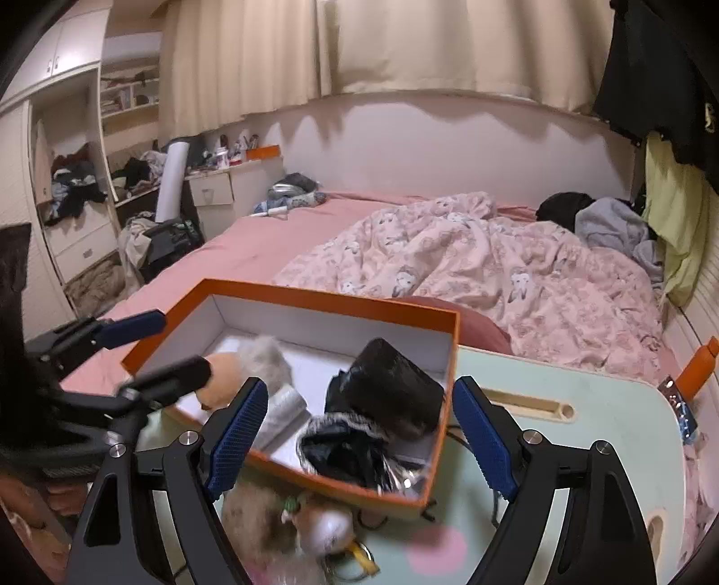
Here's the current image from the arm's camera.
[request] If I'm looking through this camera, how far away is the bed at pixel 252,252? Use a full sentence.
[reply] Measured from the camera, the bed at pixel 252,252 is 96.9 cm away.
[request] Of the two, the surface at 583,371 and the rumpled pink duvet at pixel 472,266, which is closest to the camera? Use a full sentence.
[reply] For the surface at 583,371 versus the rumpled pink duvet at pixel 472,266, closer to the camera is the surface at 583,371.
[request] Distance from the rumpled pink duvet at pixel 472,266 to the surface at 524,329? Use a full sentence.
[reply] Going straight from the surface at 524,329 to the rumpled pink duvet at pixel 472,266 covers 16.2 cm.
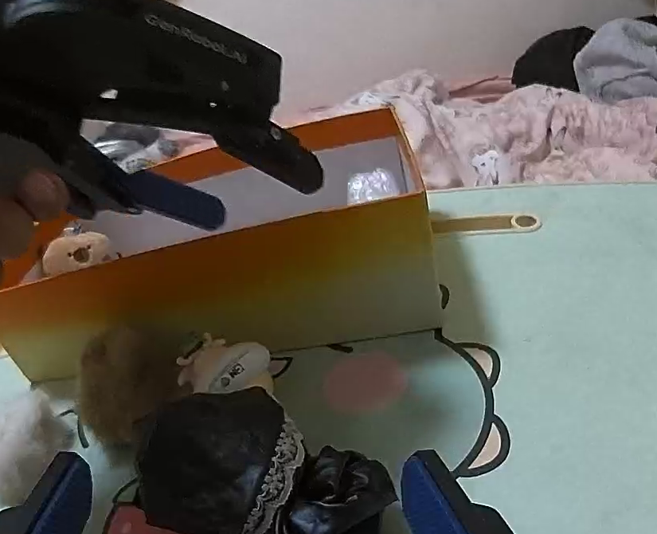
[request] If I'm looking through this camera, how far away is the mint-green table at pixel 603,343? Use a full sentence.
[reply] Measured from the camera, the mint-green table at pixel 603,343 is 18.6 cm away.
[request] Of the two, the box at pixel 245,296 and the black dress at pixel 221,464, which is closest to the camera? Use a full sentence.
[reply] For the box at pixel 245,296 versus the black dress at pixel 221,464, closer to the camera is the black dress.
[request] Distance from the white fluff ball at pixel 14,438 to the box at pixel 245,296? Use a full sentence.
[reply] Going straight from the box at pixel 245,296 to the white fluff ball at pixel 14,438 covers 12.2 cm.
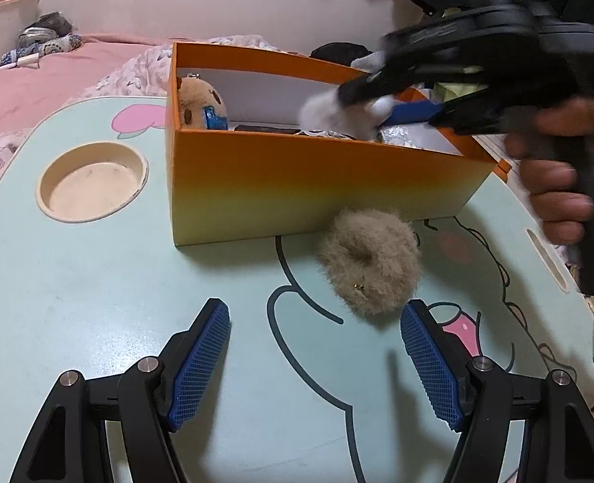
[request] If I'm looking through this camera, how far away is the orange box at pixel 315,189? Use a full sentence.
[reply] Measured from the camera, the orange box at pixel 315,189 is 14.9 cm away.
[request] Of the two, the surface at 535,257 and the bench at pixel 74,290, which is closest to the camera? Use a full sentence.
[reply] For the surface at 535,257 versus the bench at pixel 74,290, closer to the camera is the bench at pixel 74,290.
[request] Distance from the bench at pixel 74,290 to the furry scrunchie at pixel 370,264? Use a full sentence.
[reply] Going straight from the furry scrunchie at pixel 370,264 to the bench at pixel 74,290 covers 14.0 cm.
